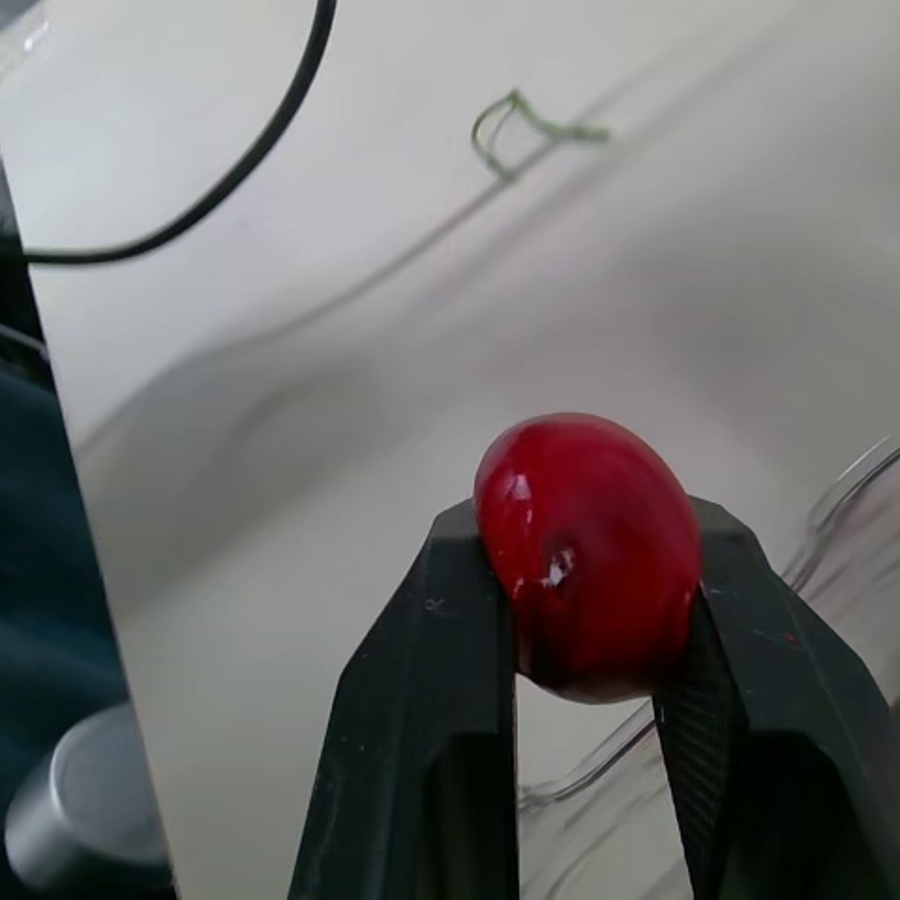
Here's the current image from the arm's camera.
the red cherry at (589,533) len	2.9 cm
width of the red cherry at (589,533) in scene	2.0 cm
